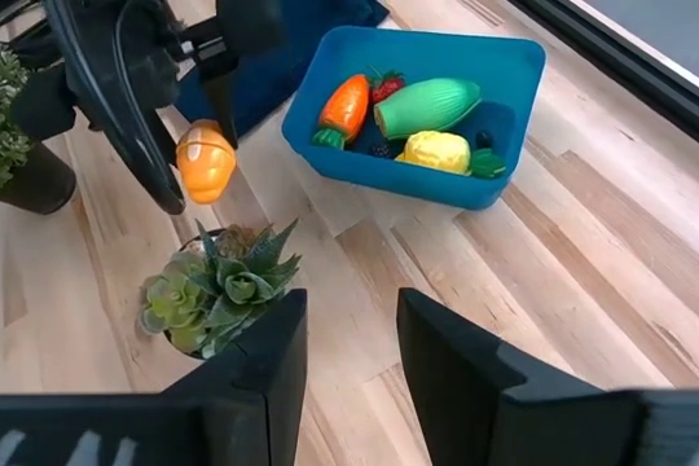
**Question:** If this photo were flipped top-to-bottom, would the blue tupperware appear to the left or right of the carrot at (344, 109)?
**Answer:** right

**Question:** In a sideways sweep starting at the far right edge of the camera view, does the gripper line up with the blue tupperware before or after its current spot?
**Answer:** before

